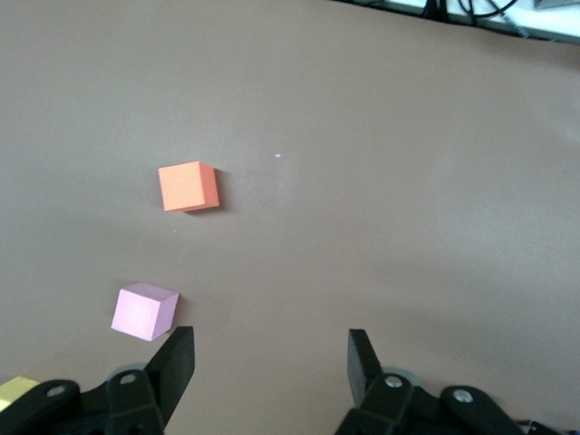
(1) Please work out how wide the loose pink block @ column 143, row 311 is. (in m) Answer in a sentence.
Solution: Measured across, the loose pink block @ column 143, row 311 comes to 0.085m.
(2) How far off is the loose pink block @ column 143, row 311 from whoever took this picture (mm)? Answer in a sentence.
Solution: From the lens, the loose pink block @ column 143, row 311 is about 495mm away.
